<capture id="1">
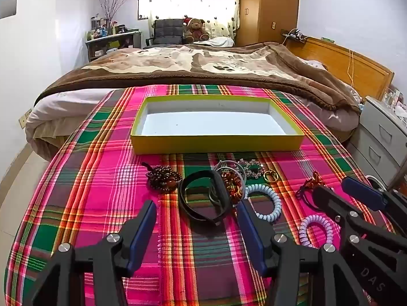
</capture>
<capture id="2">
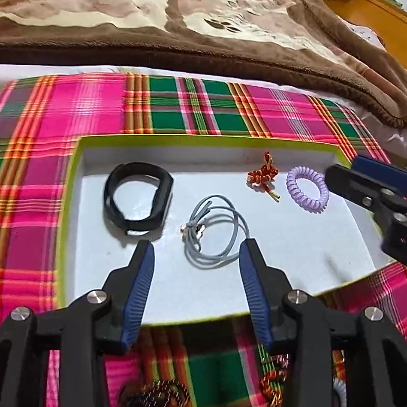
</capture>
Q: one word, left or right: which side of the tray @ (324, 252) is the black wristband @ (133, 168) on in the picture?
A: Left.
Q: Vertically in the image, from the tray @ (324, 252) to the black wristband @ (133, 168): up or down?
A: Up.
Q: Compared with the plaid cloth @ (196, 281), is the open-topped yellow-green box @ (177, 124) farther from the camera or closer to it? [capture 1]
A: Farther.
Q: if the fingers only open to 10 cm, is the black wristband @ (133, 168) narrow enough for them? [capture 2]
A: Yes.
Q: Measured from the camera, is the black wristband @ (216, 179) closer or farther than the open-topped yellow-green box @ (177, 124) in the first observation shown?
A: Closer.
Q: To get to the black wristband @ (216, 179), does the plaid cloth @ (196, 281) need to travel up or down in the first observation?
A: Up.
